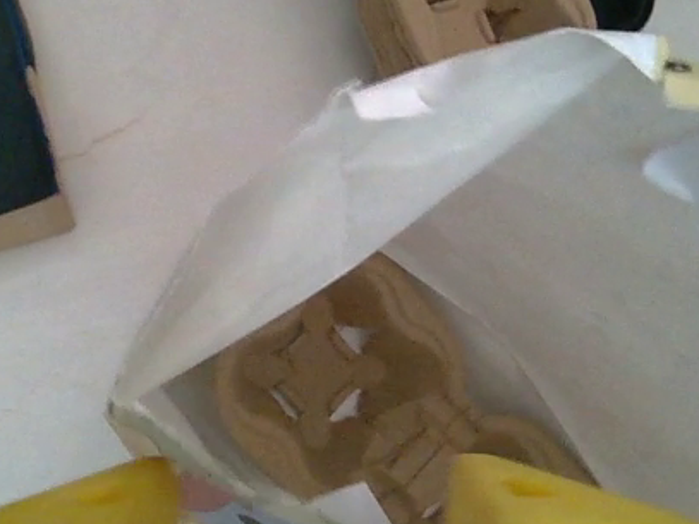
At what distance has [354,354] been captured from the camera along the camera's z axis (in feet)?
1.158

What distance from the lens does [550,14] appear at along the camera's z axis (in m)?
0.353

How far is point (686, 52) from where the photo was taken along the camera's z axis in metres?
0.474

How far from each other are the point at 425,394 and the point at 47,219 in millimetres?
196

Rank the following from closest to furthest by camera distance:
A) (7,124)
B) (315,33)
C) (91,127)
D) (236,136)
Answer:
(7,124), (91,127), (236,136), (315,33)

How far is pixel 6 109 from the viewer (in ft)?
1.013

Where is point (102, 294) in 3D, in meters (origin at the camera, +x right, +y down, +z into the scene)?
(-0.121, 0.016, 0.324)

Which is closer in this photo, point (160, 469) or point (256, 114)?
point (160, 469)

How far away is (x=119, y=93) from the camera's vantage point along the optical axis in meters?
0.345

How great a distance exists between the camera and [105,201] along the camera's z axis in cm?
33.2

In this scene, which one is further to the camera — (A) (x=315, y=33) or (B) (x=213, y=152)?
(A) (x=315, y=33)

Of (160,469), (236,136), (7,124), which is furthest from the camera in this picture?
(236,136)

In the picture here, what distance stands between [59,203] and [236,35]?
0.499 ft

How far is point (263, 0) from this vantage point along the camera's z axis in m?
0.381

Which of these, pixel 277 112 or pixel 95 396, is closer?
pixel 95 396

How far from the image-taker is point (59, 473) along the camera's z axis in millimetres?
304

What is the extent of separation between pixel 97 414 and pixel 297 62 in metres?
0.217

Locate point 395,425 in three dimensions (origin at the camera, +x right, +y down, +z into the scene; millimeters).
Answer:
(22, 80, 336)

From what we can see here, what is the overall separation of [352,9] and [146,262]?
194mm

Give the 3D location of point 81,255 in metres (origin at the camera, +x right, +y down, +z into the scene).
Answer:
(-0.132, -0.003, 0.324)

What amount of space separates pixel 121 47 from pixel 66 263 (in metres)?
0.120

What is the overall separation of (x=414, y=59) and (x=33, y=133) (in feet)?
0.606

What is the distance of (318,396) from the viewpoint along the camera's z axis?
0.345m
